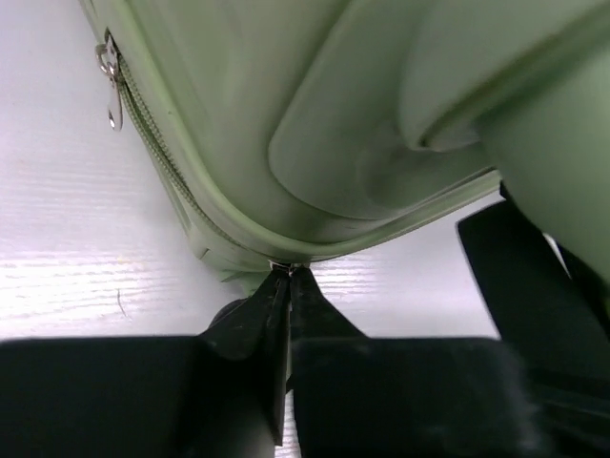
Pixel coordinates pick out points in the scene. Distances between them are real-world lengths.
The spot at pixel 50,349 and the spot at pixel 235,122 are 5.8 centimeters apart.
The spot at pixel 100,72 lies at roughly 25.0 centimeters from the camera.
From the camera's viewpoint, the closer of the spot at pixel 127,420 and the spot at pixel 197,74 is the spot at pixel 127,420.
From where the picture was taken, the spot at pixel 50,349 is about 3.3 centimeters away.
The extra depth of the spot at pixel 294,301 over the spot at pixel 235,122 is 2.7 centimeters.
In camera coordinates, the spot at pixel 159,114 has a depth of 10.1 centimeters.
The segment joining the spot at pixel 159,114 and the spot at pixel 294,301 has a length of 6.3 centimeters.
